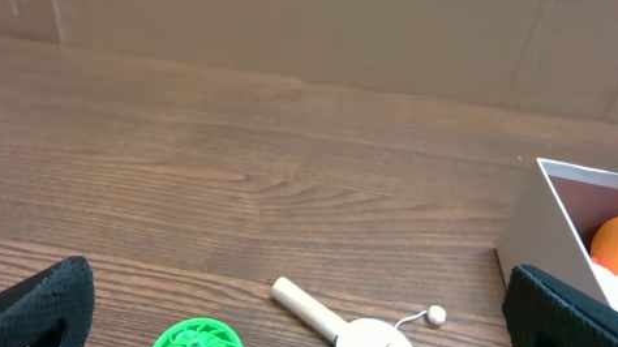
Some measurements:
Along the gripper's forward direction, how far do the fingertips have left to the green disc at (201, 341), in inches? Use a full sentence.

The gripper's remaining advance to be level with the green disc at (201, 341) is 3 inches.

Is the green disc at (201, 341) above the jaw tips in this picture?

No.

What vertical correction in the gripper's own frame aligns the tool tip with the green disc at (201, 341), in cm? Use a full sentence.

The up/down offset of the green disc at (201, 341) from the tool axis, in the gripper's own frame, is 14 centimetres down.

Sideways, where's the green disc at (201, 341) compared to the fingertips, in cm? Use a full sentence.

Seen from the wrist camera, the green disc at (201, 341) is offset from the fingertips by 6 centimetres to the left.

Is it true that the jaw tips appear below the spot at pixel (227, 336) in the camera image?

No.

